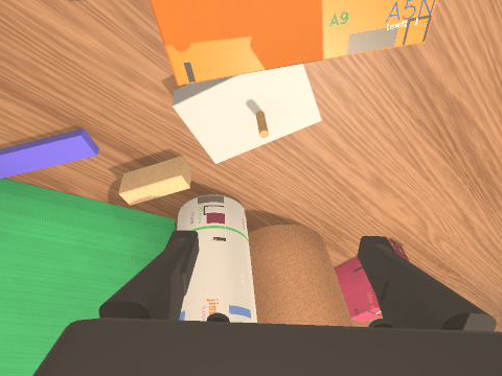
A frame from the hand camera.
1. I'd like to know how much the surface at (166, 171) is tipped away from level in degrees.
~90 deg.
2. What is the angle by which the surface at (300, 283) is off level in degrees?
~88 deg.
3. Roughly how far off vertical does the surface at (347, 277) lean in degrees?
~0 deg.
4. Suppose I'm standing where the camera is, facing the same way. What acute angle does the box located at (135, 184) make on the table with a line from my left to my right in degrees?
~17 deg.
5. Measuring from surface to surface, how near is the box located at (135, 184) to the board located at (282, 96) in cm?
~2.6cm.
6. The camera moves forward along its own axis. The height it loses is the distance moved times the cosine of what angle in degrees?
~47 deg.
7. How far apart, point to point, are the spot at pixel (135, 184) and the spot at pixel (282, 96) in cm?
~13.2cm.
